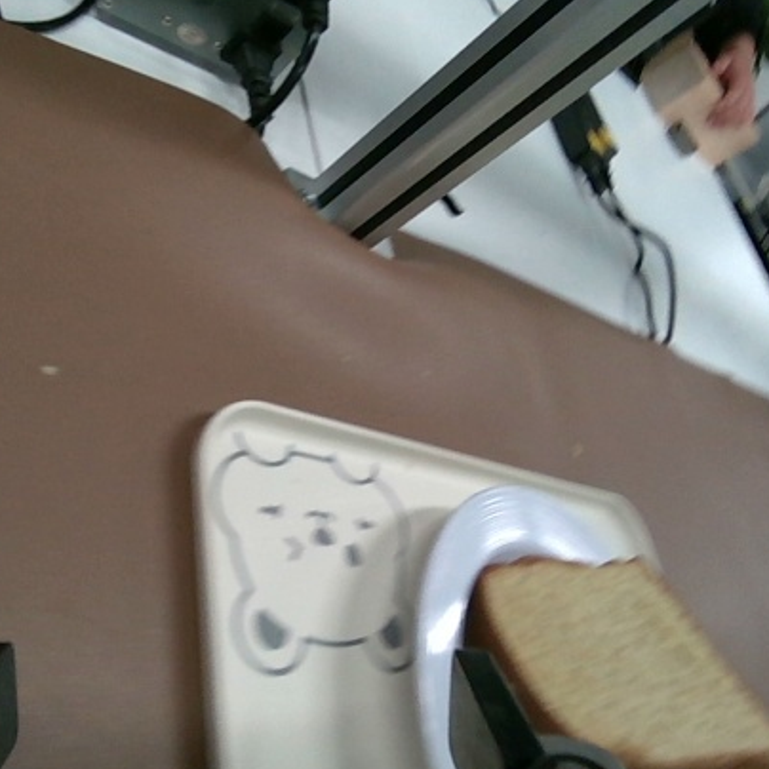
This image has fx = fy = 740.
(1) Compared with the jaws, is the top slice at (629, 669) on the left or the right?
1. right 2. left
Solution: 1.
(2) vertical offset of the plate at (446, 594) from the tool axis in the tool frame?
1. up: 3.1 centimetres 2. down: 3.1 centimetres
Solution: 2.
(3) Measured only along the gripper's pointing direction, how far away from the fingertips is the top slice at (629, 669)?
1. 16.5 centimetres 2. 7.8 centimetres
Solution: 1.
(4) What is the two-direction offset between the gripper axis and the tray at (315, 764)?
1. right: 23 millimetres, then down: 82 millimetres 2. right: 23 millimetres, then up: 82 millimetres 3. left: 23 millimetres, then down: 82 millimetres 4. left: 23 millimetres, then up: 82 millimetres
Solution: 1.
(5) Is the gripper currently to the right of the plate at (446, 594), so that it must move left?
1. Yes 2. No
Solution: 2.
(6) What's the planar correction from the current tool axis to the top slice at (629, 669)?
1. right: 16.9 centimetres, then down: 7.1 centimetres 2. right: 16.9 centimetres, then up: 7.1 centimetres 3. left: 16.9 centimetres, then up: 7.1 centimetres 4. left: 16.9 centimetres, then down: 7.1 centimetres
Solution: 1.
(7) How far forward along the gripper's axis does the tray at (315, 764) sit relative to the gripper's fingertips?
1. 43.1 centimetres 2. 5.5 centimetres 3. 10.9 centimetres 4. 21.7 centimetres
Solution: 3.
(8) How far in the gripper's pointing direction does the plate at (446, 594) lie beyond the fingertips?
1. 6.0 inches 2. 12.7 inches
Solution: 1.
